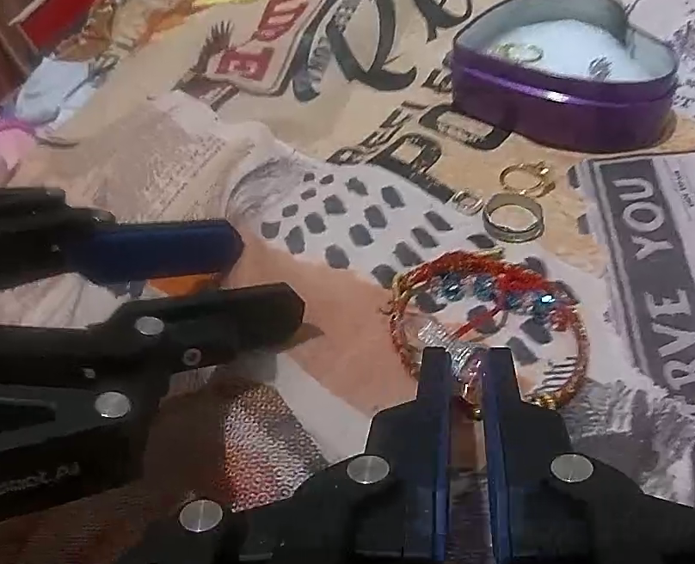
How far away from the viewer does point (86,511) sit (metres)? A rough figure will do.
The camera is 0.15 m from point (86,511).

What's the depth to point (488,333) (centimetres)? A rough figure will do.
16 cm, roughly.

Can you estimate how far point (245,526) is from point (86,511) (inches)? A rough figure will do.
They're about 4 in apart.

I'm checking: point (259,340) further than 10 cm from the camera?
yes

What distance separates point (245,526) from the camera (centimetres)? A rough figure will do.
Roughly 8 cm.

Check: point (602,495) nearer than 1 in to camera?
no

